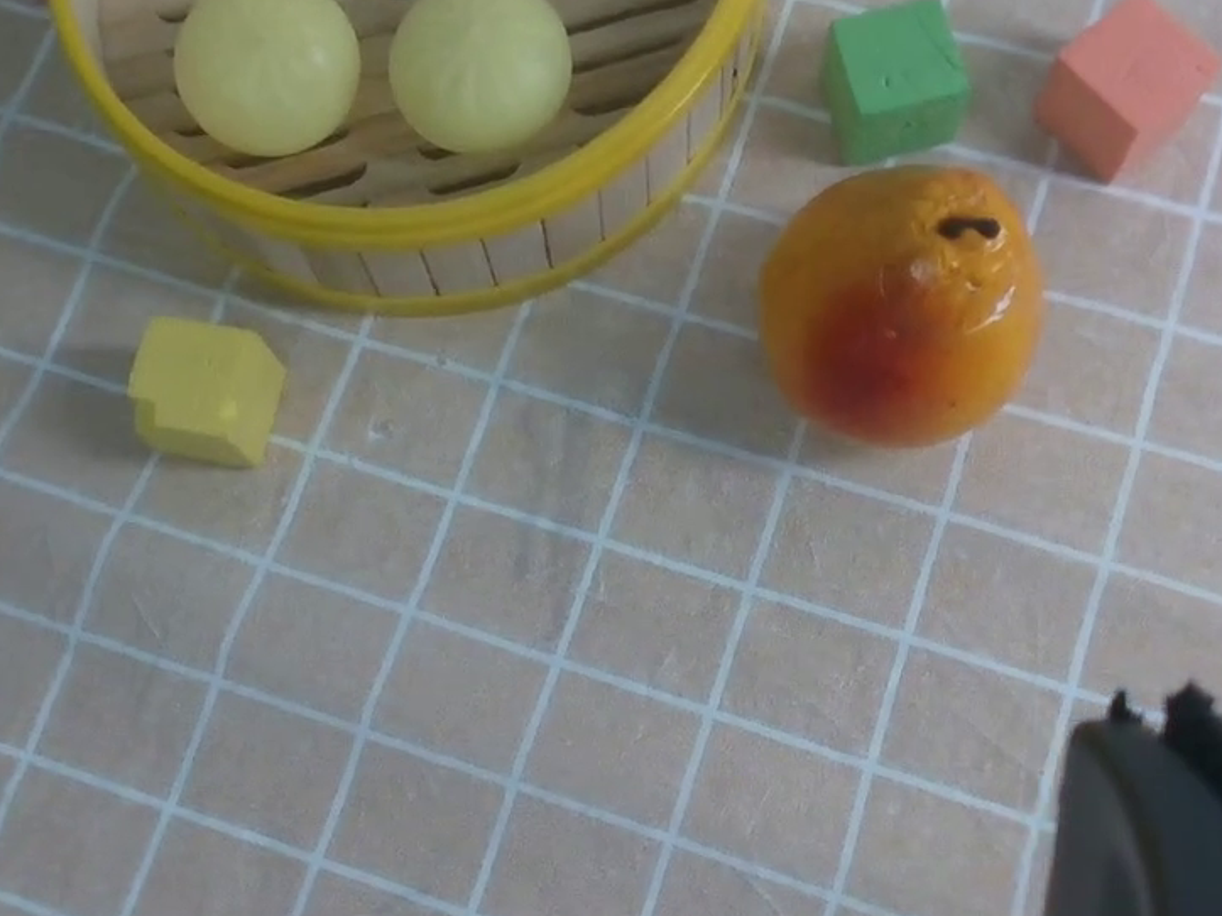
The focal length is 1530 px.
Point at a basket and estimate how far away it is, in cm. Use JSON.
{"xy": [377, 223], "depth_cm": 44.6}
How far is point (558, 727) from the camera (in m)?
0.467
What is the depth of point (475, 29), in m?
0.460
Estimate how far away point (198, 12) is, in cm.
48.3
